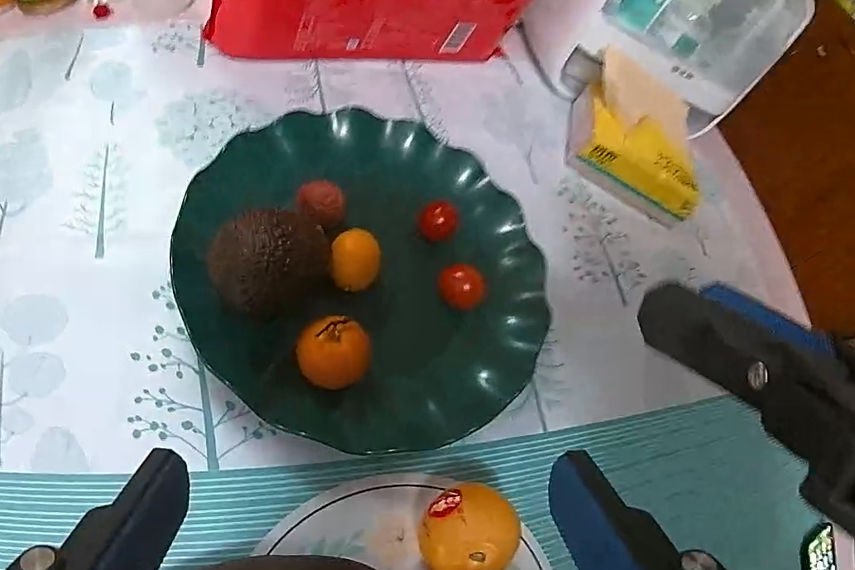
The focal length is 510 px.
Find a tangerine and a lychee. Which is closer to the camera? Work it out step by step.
Tangerine: at (333, 352), depth ≈ 26.3 cm
Lychee: at (323, 203), depth ≈ 30.3 cm
Depths: 26.3 < 30.3
Closer: tangerine
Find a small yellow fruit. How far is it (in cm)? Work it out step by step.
Position in the image: (356, 258)
Edge pixels: (355, 228), (355, 292)
Size in the image = 292 - 228 = 64 px
Real size ≈ 3.7 cm
Depth = focal length × real size / size in the image = 510 × 3.7 / 64 = 29.5 cm
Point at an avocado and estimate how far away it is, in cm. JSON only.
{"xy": [267, 273], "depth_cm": 25.2}
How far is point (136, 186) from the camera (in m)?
0.311
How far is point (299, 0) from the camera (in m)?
0.326
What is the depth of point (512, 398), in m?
0.288
